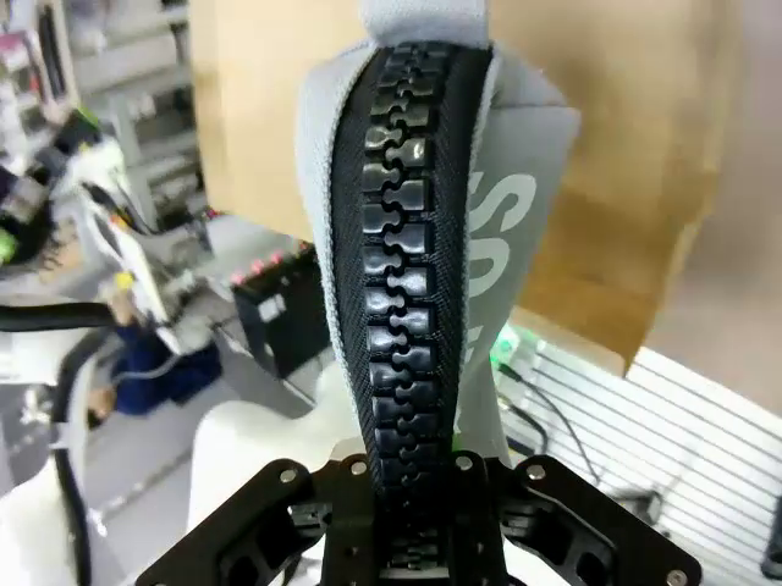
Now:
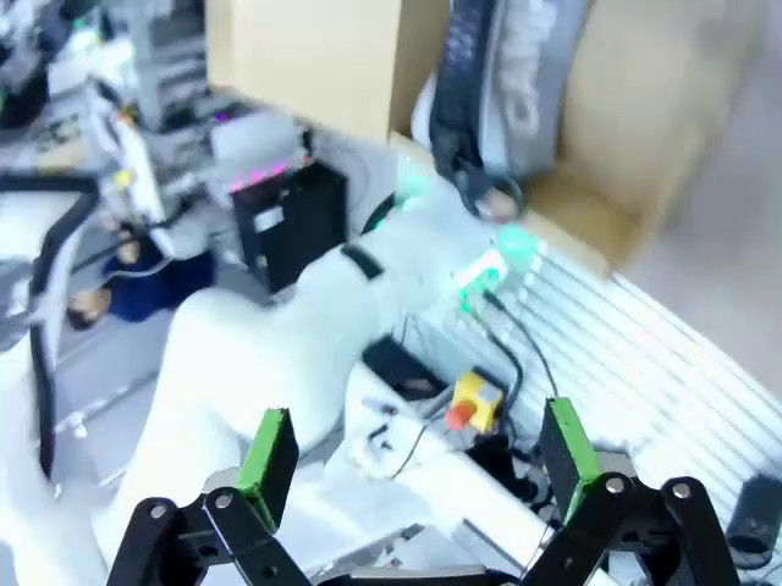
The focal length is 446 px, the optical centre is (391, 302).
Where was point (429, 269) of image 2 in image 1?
hidden
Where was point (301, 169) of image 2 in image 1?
[297, 257]
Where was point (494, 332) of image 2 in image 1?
[514, 403]
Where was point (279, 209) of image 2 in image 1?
[280, 298]
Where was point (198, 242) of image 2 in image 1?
[202, 336]
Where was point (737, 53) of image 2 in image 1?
[719, 112]
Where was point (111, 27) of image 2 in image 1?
[98, 132]
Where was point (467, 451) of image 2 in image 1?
hidden
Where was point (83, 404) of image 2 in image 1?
[101, 503]
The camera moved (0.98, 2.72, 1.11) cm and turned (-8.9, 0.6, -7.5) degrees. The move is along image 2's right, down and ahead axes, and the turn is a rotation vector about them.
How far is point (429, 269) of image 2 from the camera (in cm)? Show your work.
Match in image 1: hidden, so can't triangulate
Depth ≈ 51.2 cm
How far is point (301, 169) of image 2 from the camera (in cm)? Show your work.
Match in image 1: (297, 257)
Lens distortion: small
With the camera's turn undone = (297, 257) rotated by (8.9, -0.6, 7.5) degrees = (301, 173)
Parallax in y = 173 - 169 = 4 px, too small to triangulate
Depth ≈ 208.2 cm
